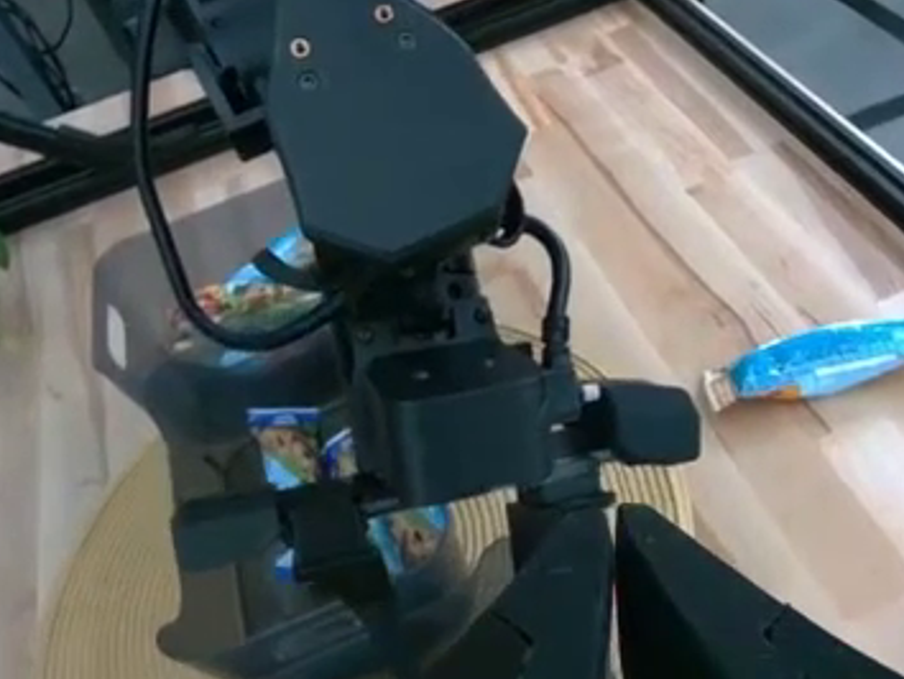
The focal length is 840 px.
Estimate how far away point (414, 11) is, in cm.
21.6
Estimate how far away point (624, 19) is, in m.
0.773
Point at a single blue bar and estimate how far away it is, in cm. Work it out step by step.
Location: (833, 358)
Opposite edges: (821, 328), (834, 393)
Size in pixels = √((834 - 821)² + (393 - 328)²) = 66 px
True size ≈ 3.7 cm
Depth = focal length × true size / size in pixels = 840 × 3.7 / 66 = 47.1 cm
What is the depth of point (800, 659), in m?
0.066
